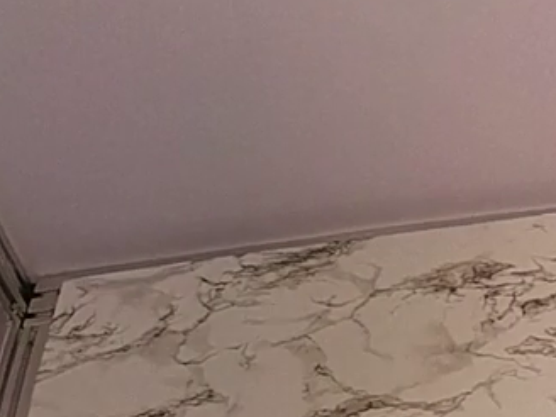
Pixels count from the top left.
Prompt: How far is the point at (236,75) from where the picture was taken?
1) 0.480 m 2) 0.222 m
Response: 1

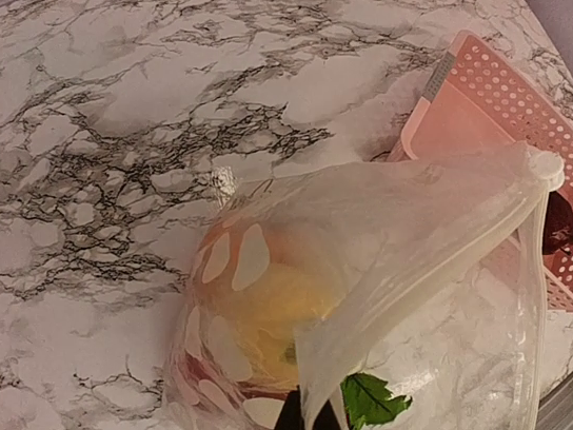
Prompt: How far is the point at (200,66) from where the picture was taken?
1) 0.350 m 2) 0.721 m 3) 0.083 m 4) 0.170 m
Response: 1

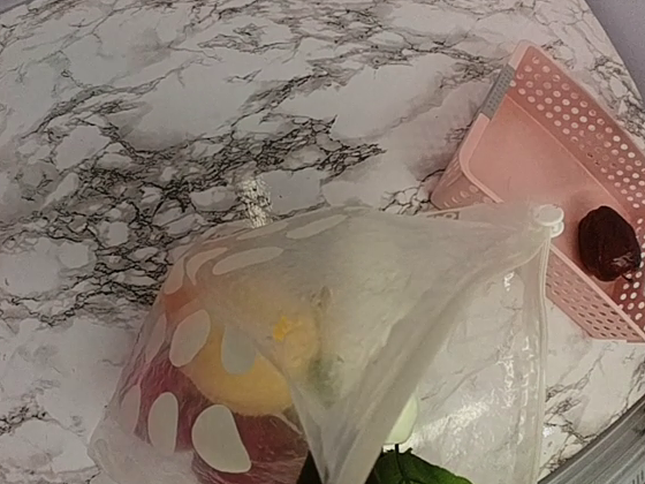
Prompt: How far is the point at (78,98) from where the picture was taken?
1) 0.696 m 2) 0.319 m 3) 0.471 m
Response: 2

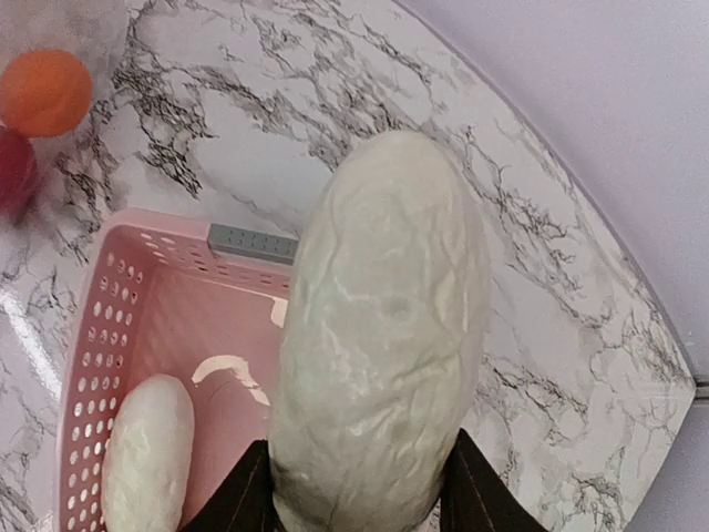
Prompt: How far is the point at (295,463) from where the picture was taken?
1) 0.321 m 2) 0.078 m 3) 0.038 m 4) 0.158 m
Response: 2

